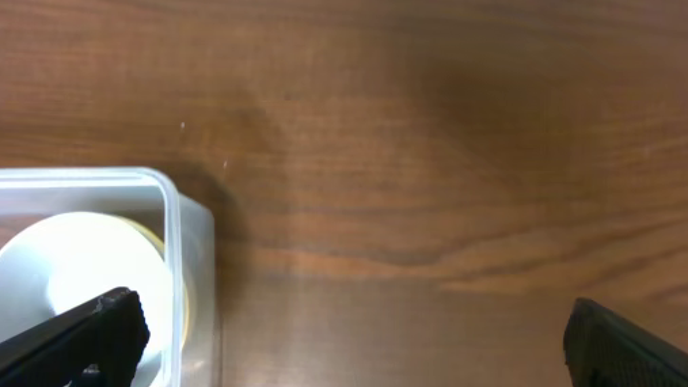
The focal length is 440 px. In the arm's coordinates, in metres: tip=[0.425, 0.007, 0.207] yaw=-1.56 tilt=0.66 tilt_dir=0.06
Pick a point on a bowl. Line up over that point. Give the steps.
Bowl: pixel (61, 281)
Spot straight below the gripper: (362, 291)
Gap right in the image ≈ -0.193 m
Gap up in the image ≈ 0.005 m
Image right, in the arm's axes = (cos(yaw), sin(yaw)) = (cos(-1.56), sin(-1.56)) = (0.011, -1.000)
Image up, in the arm's axes = (-sin(yaw), cos(yaw)) = (1.000, 0.011)
Move = gap right * image right + gap up * image up = -0.193 * (0.011, -1.000) + 0.005 * (1.000, 0.011) = (0.003, 0.193) m
New position = tip + move = (0.425, 0.007) + (0.003, 0.193) = (0.428, 0.200) m
Length of the move = sqrt(0.003^2 + 0.193^2) = 0.193 m
Lined up already (within 0.02 m)? 0.193 >= 0.02, so no
